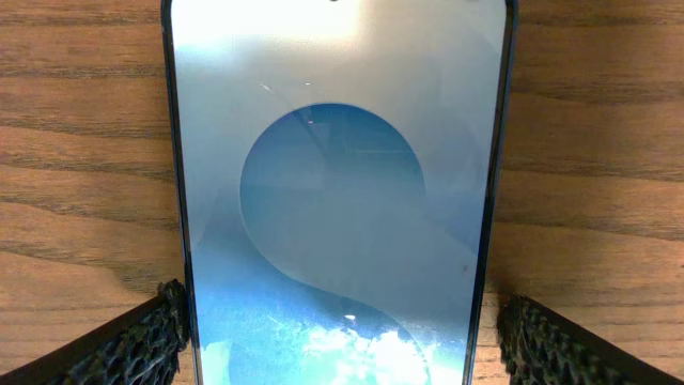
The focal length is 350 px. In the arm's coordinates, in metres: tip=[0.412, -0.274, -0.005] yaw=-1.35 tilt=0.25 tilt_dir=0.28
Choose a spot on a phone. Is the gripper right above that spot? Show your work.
Phone: at (338, 94)
Going straight down, the gripper lands at: (340, 316)
Gap right in the picture ≈ 0.000 m
Gap up in the picture ≈ 0.057 m
Picture right, in the arm's axes = (cos(yaw), sin(yaw)) = (cos(-1.35), sin(-1.35)) = (0.219, -0.976)
Picture up, in the arm's axes = (-sin(yaw), cos(yaw)) = (0.976, 0.219)
Move = gap right · picture right + gap up · picture up = 0.000 · (0.219, -0.976) + 0.057 · (0.976, 0.219) = (0.056, 0.012) m
Target = tip + move = (0.412, -0.274) + (0.056, 0.012) = (0.468, -0.262) m
Distance to move = √(0.056² + 0.012²) = 0.057 m
Lined up (within 0.02 m)? 0.057 ≥ 0.02, so no
